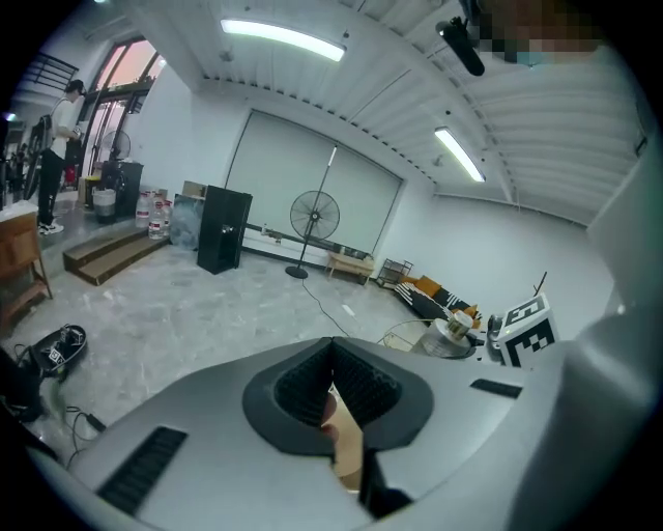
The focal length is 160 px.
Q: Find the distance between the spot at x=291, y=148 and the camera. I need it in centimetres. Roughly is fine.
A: about 254 cm
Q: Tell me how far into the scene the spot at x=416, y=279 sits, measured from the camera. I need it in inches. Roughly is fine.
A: about 134 in
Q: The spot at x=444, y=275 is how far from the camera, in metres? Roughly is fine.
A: about 2.99 m
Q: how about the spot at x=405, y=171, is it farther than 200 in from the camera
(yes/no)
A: no
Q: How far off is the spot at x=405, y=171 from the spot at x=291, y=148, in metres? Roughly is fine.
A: about 2.52 m
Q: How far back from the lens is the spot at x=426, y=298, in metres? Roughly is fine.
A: about 2.78 m
